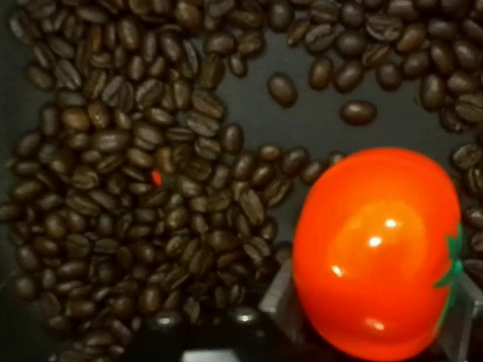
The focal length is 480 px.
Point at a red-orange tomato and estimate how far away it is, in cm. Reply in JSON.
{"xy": [378, 221], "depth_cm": 12.6}
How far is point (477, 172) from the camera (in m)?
0.170
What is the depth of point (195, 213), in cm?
18.4
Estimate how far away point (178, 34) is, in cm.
16.9
